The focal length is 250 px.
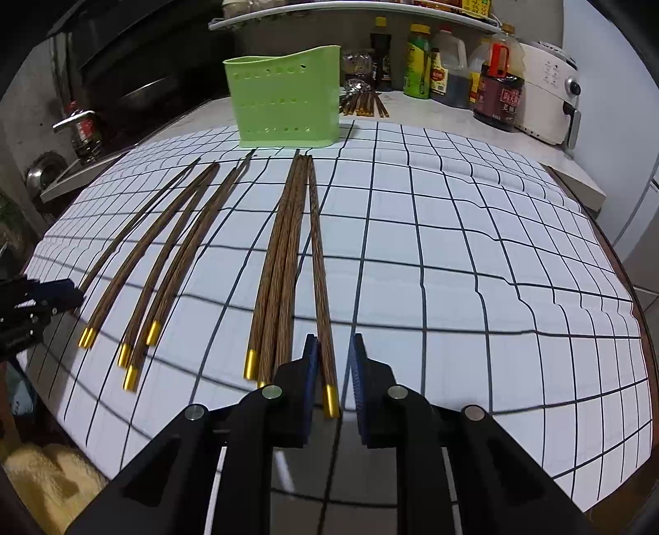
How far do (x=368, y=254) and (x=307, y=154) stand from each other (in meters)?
0.17

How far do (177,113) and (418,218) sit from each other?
85.6 cm

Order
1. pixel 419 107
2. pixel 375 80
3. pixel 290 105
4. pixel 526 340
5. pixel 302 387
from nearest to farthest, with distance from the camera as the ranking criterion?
pixel 302 387 < pixel 526 340 < pixel 290 105 < pixel 419 107 < pixel 375 80

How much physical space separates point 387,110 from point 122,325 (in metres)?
0.56

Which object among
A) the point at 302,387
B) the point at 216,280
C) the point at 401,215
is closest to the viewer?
the point at 302,387

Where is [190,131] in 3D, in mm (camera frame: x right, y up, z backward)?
(-323, 340, -433)

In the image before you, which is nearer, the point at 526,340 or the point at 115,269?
the point at 526,340

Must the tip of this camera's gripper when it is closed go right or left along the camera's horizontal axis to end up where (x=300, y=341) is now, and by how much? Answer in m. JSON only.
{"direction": "left", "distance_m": 0.019}

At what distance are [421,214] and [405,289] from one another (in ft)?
0.28

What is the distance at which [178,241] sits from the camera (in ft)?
0.62

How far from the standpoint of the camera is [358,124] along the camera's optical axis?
35.2 cm

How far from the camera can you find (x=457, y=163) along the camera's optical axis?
0.26m

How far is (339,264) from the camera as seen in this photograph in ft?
0.55

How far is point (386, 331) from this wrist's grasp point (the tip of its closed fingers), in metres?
0.03

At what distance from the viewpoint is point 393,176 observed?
238mm

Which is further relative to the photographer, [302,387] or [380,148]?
[380,148]

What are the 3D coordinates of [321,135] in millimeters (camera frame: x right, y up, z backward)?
(-15, 185, -284)

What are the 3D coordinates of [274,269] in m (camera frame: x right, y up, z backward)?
(-0.038, 0.007, -0.162)

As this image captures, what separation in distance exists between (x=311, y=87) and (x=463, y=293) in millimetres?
271

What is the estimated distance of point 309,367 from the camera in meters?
0.09

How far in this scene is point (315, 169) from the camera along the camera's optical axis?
250 mm

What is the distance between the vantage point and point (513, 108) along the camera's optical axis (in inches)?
14.70

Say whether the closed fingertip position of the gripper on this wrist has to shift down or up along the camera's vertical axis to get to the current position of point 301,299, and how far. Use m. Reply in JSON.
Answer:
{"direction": "up", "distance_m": 0.026}

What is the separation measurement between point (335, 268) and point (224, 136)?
0.36 meters

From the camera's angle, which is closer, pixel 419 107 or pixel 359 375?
pixel 359 375

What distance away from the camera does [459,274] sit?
15.8cm

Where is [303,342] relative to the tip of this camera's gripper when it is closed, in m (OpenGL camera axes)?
(-0.017, 0.003, -0.005)
